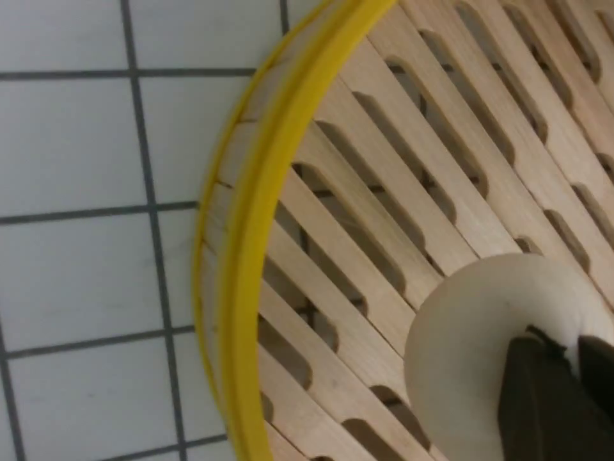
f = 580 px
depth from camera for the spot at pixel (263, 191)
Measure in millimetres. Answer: 132 mm.
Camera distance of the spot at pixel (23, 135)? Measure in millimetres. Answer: 177 mm.
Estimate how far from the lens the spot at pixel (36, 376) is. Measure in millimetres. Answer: 187 mm.
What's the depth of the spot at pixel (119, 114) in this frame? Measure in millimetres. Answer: 184 mm.
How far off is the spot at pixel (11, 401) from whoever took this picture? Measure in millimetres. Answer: 186 mm.
